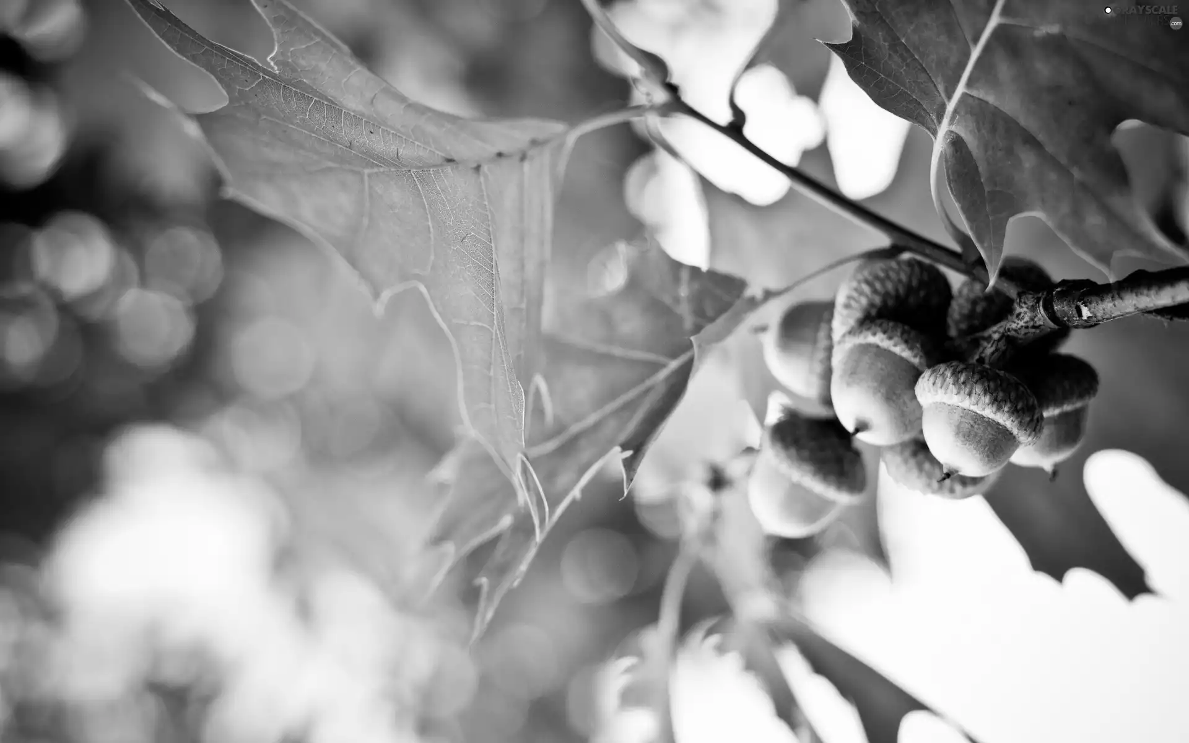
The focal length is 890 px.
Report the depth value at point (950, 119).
It's roughly 9.5 centimeters from the lens.
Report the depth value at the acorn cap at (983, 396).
It's roughly 9.2 centimeters from the lens.
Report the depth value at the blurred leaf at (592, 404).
It's roughly 12.5 centimeters from the lens.
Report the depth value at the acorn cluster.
It's roughly 10.1 centimeters from the lens.
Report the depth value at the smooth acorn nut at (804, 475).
It's roughly 11.6 centimeters from the lens.
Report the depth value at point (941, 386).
It's roughly 9.4 centimeters from the lens.
